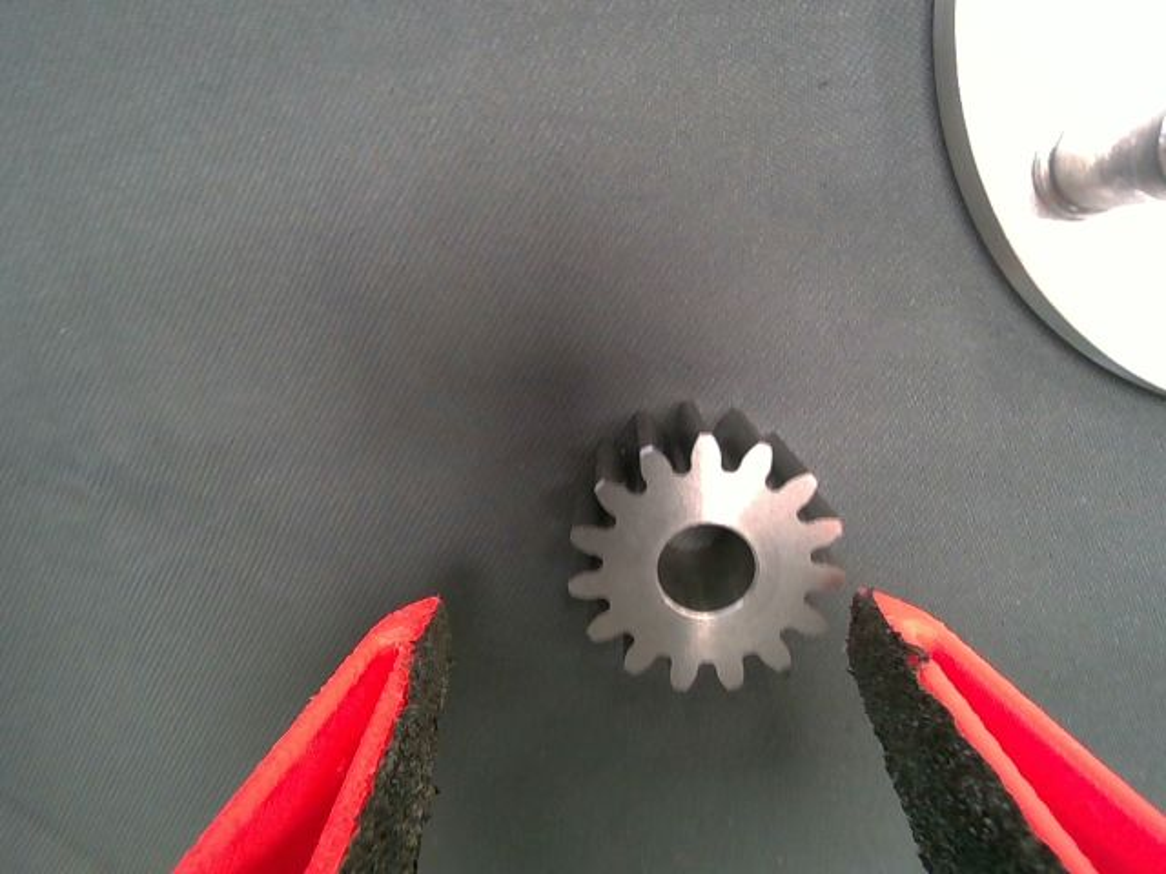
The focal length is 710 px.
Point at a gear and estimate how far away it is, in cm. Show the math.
Pixel: (689, 514)
Edges: (669, 659), (744, 452)
Size in the image = sqrt((744 - 669)^2 + (659 - 452)^2) = 220 px
Real size: about 3.4 cm
Depth = focal length * real size / size in the image = 710 * 3.4 / 220 = 11.0 cm
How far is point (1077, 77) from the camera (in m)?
0.098
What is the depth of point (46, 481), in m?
0.130
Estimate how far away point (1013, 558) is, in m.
0.128
